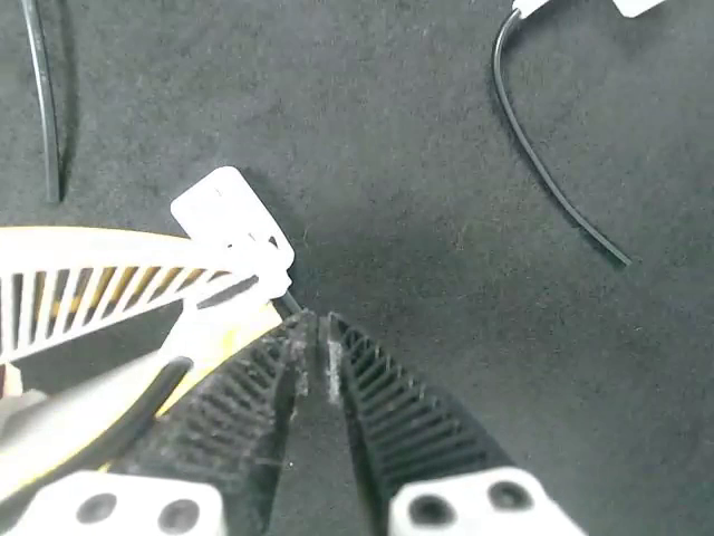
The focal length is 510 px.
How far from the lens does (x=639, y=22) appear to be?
0.692ft

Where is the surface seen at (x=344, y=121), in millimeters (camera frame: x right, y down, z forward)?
(-3, -60, 218)

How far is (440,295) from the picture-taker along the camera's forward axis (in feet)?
0.76

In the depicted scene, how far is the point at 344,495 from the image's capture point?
0.25m

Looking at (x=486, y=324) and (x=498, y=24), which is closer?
(x=498, y=24)

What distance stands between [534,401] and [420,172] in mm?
122

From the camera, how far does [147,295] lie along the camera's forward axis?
105 millimetres

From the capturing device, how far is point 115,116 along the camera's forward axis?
215 millimetres

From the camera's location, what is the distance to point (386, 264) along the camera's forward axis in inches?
9.03

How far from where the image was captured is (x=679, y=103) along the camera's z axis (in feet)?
0.72

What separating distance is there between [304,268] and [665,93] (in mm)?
173

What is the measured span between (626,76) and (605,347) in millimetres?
121

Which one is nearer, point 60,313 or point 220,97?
point 60,313

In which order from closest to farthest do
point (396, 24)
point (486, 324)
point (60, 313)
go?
point (60, 313) < point (396, 24) < point (486, 324)

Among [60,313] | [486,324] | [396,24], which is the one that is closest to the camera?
[60,313]

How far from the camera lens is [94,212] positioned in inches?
8.77

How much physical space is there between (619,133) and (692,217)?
51 mm

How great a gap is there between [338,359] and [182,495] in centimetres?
4.5

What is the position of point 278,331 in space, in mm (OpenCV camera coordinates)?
(-17, 17, 119)

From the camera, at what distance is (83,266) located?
0.319ft

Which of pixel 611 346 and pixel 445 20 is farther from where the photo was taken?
pixel 611 346

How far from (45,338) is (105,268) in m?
0.02

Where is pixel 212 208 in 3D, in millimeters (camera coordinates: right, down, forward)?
(-59, -22, 216)
